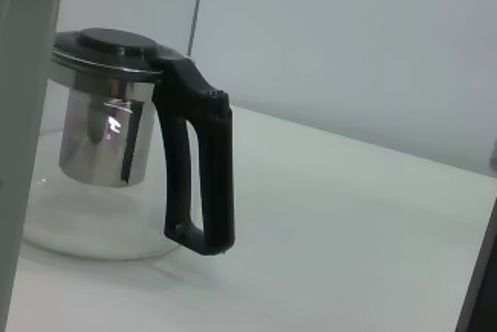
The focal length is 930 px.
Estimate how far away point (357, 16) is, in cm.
90.9
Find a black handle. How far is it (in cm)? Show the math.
Position in the image: (185, 100)
Edges: (188, 60), (204, 254)
Size in the image = sqrt((204 - 188)^2 + (254 - 60)^2) = 195 px
True size: about 11.0 cm
Depth = focal length * true size / size in the image = 930 * 11.0 / 195 = 52.5 cm
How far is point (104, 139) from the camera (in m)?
0.53
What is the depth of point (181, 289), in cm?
52.3
